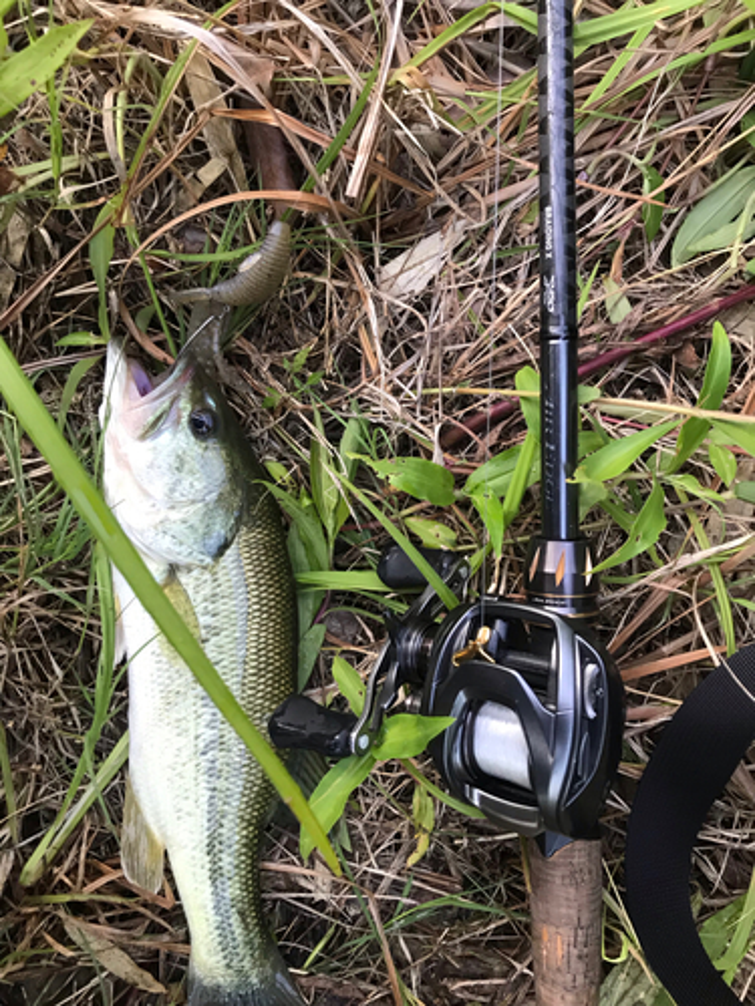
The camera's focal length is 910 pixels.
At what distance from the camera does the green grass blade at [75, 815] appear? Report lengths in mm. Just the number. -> 341
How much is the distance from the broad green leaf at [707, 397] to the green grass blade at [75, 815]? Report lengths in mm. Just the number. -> 269
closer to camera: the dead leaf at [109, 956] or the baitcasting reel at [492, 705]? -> baitcasting reel
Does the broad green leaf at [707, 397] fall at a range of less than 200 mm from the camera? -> No.
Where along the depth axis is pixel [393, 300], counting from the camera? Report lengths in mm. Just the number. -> 343
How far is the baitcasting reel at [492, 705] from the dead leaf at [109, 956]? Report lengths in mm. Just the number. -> 191
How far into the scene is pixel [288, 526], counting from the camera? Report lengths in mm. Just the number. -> 350
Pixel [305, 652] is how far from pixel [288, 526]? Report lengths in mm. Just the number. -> 49
